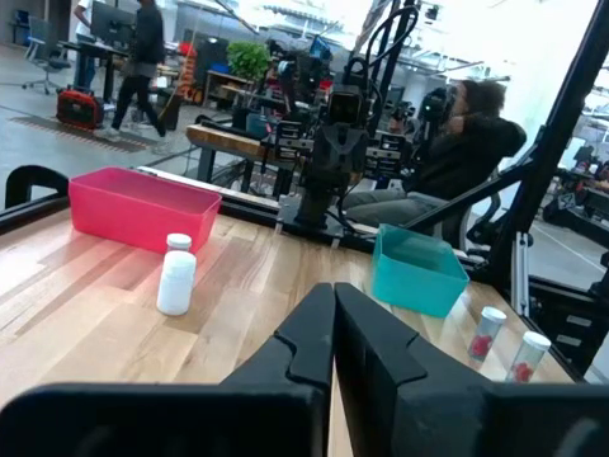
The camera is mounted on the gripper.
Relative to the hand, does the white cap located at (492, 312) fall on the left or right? Right, as far as I can tell.
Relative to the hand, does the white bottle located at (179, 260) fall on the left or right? Left, as far as I can tell.
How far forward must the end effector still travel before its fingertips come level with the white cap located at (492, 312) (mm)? Approx. 334 mm.
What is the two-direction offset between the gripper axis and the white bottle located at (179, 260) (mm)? Go 137 mm to the left and 117 mm down.
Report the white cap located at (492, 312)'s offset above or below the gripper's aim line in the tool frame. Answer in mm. For the arm to point straight at the white cap located at (492, 312), its up/down shift in the end effector's frame is 205 mm down.
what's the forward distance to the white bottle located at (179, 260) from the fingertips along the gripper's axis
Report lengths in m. Estimated 0.290 m.
